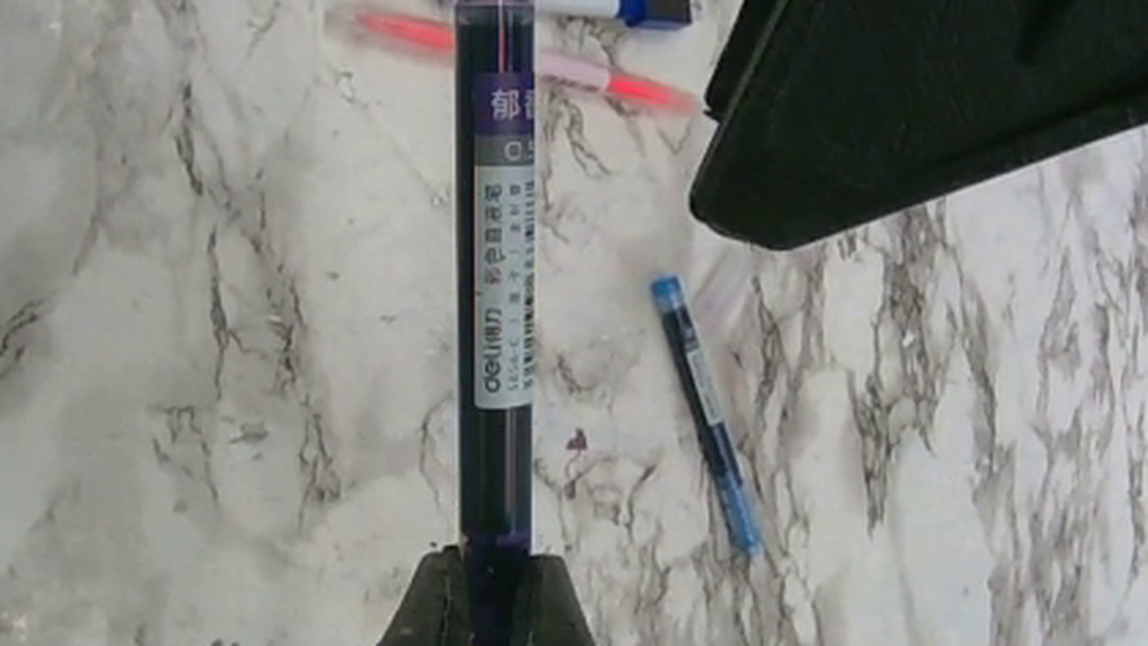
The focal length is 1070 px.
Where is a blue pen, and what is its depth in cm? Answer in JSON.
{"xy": [666, 290], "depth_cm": 39.5}
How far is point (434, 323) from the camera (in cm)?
34.4
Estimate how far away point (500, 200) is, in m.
0.126
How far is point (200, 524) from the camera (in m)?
0.300
